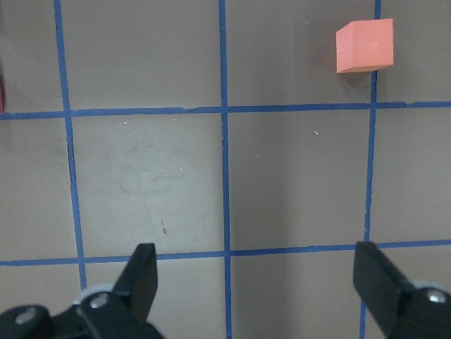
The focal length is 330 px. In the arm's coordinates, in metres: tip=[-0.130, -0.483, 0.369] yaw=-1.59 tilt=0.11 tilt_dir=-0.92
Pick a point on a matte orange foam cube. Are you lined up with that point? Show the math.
Matte orange foam cube: pixel (365, 40)
Where the gripper would land: (224, 160)
Error right in the picture ≈ 0.195 m
Error up in the picture ≈ 0.168 m
Picture right, in the arm's axes = (cos(yaw), sin(yaw)) = (cos(-1.59), sin(-1.59)) = (-0.019, -1.000)
Picture up, in the arm's axes = (-sin(yaw), cos(yaw)) = (1.000, -0.019)
Move = error right × picture right + error up × picture up = 0.195 × (-0.019, -1.000) + 0.168 × (1.000, -0.019) = (0.164, -0.198) m
New position = tip + move = (-0.130, -0.483) + (0.164, -0.198) = (0.034, -0.681) m
Length of the move = √(0.164² + (-0.198)²) = 0.257 m
Lined up (within 0.02 m)? 0.257 ≥ 0.02, so no
